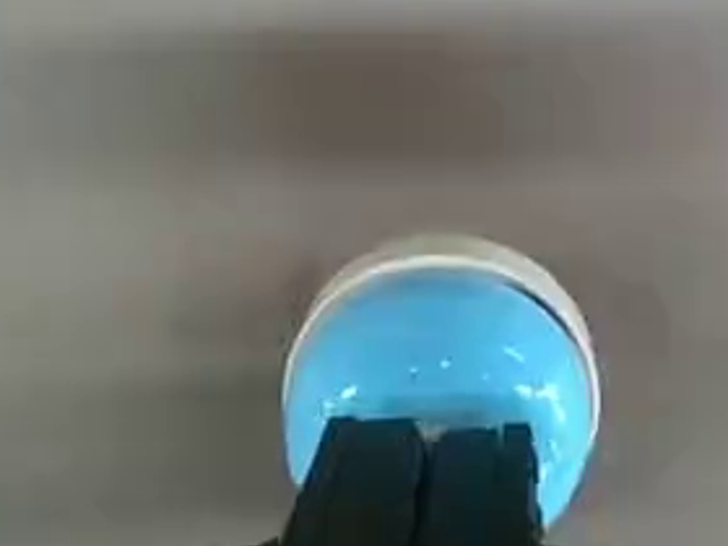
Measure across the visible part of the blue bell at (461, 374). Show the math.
Actual size ~ 6.1 cm
Endpoints: (290, 345), (602, 398)
Size in pixels = sqrt((602 - 290)**2 + (398 - 345)**2) = 316 px
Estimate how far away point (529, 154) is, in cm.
19.7
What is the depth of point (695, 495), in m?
0.214
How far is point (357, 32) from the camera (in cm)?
19.2
